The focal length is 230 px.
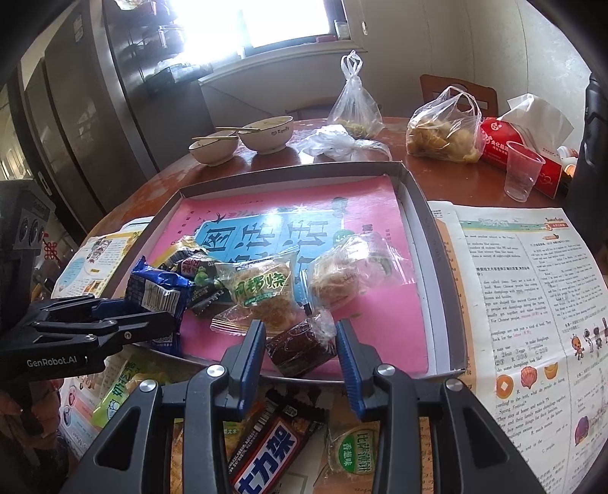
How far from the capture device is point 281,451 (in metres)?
0.096

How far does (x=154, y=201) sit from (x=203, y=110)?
0.989 m

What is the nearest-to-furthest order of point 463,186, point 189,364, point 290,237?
1. point 189,364
2. point 290,237
3. point 463,186

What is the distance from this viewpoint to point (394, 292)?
156 millimetres

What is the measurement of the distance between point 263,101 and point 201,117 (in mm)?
351

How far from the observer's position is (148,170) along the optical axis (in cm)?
73.4

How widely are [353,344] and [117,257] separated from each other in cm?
37.5

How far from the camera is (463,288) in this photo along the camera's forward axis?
156 millimetres

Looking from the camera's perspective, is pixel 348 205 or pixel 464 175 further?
pixel 464 175

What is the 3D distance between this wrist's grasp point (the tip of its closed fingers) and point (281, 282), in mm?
31

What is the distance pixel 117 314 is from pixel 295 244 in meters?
0.172

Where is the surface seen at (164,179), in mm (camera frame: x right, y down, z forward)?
(-344, -216, 485)

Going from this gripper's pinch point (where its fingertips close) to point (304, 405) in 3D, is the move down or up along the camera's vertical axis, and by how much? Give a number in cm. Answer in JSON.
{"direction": "down", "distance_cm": 5.0}

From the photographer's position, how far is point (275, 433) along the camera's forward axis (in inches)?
4.07

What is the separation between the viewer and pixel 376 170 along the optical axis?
239 millimetres

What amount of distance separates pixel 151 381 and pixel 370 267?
118 mm

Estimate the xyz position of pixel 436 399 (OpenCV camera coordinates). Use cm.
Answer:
(4.8, 4.8, 6.2)

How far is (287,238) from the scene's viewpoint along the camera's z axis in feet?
0.713

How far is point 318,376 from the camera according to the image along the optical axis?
128 millimetres

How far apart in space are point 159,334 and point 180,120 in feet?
3.782

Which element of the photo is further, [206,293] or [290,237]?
[290,237]

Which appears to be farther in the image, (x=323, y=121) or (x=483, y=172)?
(x=323, y=121)

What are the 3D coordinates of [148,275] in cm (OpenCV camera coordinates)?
(-12.1, 0.8, 15.5)

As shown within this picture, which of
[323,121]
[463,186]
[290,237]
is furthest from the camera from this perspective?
[323,121]

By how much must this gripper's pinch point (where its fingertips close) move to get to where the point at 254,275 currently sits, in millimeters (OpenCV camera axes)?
(-30, -31, 13)

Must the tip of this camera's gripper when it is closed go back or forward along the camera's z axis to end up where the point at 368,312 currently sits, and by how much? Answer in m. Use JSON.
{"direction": "forward", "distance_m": 0.022}

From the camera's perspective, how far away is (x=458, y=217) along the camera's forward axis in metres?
0.208
